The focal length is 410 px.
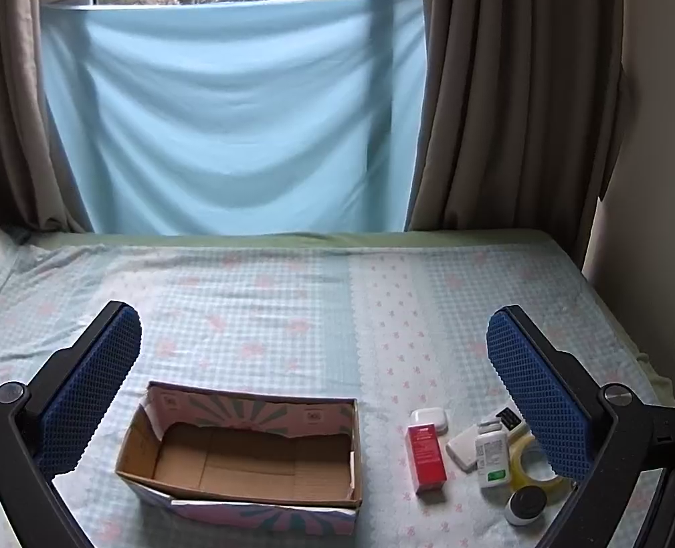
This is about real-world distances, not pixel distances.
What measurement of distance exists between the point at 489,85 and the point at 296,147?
587mm

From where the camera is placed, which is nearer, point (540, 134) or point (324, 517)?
point (324, 517)

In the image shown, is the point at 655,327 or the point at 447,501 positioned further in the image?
the point at 655,327

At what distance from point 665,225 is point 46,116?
1.703 metres

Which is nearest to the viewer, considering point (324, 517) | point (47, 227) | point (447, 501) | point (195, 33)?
point (324, 517)

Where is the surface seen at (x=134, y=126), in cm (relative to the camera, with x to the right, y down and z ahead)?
(-63.4, -43.5, 110.6)

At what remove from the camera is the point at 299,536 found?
484 mm

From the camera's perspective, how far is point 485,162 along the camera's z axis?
1.021 meters

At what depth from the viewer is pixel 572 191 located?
1026mm

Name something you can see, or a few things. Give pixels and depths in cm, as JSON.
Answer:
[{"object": "red box", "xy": [426, 456], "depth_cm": 55.8}, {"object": "blue cloth", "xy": [235, 114], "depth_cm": 110.6}, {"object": "open cardboard box", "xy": [243, 456], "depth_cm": 58.7}, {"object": "bed", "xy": [288, 295], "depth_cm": 89.9}, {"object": "white bottle", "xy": [491, 458], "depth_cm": 52.9}]

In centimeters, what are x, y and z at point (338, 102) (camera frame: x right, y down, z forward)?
(0.7, -48.7, 110.2)

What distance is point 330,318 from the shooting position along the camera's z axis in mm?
845

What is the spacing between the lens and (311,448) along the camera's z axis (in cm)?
60.3

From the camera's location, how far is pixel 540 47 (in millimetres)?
833

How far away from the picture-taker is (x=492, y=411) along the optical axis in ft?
2.127

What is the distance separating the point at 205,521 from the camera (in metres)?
0.479

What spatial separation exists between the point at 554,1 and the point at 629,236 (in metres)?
0.650

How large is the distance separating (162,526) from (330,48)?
1.151 m
